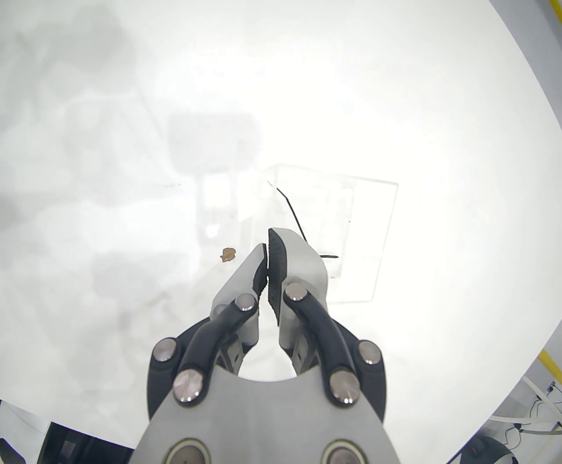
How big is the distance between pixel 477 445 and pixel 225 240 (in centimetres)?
259.3

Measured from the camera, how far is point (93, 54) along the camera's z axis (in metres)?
0.137

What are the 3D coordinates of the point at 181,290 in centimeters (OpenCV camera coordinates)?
(-7.8, 5.0, 18.7)

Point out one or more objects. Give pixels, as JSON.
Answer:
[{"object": "zip tie", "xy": [293, 215]}]

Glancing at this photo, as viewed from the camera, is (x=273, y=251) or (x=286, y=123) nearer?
(x=273, y=251)

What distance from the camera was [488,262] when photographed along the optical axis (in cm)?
25.7

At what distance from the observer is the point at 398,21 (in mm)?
171

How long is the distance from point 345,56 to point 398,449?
50.3 centimetres

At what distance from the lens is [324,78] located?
17.2cm

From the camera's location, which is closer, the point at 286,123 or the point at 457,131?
the point at 286,123

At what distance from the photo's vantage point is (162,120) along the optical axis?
156 millimetres

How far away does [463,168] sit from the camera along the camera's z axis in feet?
0.719

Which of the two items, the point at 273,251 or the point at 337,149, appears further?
the point at 337,149

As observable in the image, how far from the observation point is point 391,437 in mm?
285

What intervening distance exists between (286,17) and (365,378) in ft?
0.769

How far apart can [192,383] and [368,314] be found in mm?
223

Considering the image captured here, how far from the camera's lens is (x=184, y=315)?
0.192 metres

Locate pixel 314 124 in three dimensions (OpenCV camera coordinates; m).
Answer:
(0.036, -0.094, 0.179)
